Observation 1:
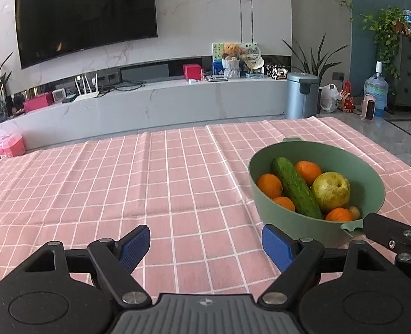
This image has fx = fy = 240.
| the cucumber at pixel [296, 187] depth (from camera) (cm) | 31.8 |
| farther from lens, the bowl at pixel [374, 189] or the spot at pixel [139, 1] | spot at pixel [139, 1] |
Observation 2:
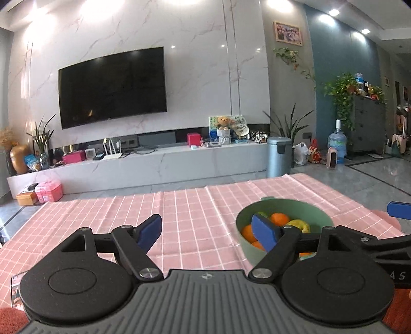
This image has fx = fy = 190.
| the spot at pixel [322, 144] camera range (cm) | 235.2 |
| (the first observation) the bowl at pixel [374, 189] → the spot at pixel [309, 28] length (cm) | 216.6 |
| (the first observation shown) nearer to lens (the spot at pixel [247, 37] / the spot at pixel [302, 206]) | spot at pixel [302, 206] |
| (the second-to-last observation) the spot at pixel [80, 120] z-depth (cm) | 164.4 |
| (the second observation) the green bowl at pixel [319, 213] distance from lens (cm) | 34.9 |
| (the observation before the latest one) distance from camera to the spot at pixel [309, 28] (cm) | 181.5 |
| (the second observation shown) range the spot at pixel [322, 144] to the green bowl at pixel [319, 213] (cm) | 250.2 |
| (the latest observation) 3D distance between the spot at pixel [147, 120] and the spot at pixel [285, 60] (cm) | 181.4 |
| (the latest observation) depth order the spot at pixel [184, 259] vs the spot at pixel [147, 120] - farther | spot at pixel [147, 120] |
